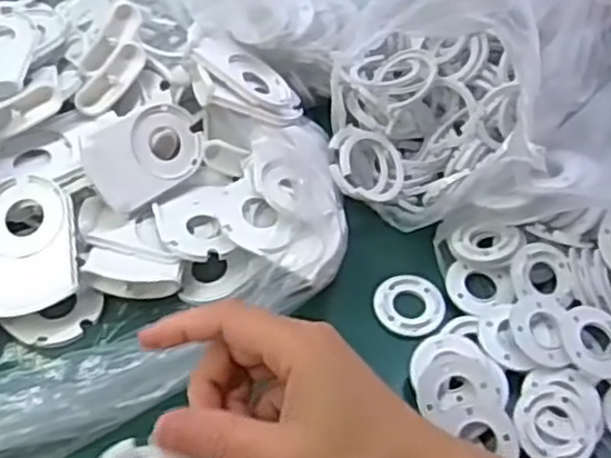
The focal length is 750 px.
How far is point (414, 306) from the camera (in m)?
0.478
